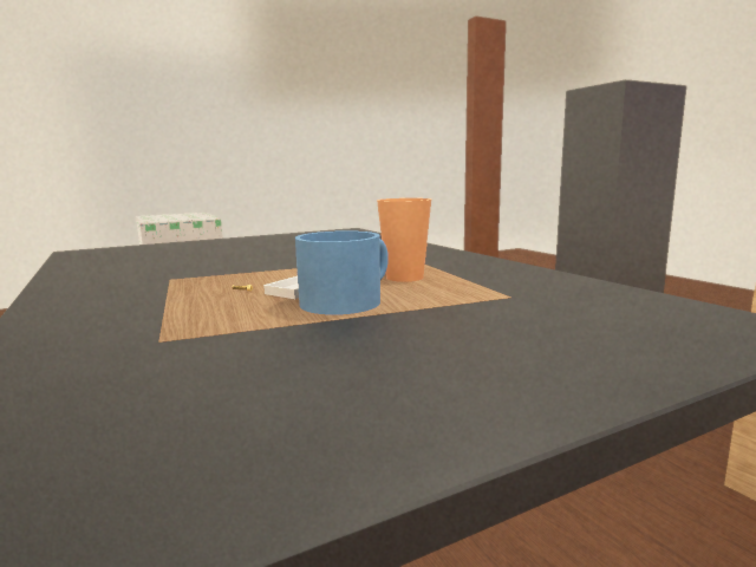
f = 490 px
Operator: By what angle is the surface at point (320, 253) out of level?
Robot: About 90°
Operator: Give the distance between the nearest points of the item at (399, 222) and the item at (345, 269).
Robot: About 5 cm
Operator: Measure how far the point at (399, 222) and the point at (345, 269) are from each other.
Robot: About 15 cm
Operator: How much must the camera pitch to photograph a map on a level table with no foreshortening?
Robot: About 77°
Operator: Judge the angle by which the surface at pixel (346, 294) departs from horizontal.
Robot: About 89°
